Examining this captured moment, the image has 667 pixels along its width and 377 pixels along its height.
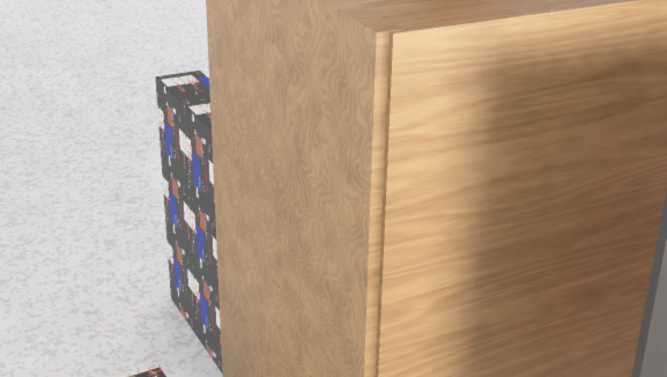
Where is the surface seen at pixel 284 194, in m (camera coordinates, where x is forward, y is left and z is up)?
(0.646, 0.032, -0.004)

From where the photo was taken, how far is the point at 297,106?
1.963 feet

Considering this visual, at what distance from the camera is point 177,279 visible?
1173 millimetres

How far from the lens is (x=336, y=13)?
525 mm

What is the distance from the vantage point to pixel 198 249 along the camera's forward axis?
1.07m

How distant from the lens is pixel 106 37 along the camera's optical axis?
2.12 metres

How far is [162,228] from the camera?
4.521 feet

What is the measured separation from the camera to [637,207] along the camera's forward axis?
632 mm

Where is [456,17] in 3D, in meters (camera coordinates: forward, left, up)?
(0.517, -0.065, 0.091)

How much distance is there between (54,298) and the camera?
1216mm

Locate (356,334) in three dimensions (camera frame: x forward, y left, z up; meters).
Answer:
(0.584, -0.014, -0.087)

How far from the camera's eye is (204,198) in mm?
1017
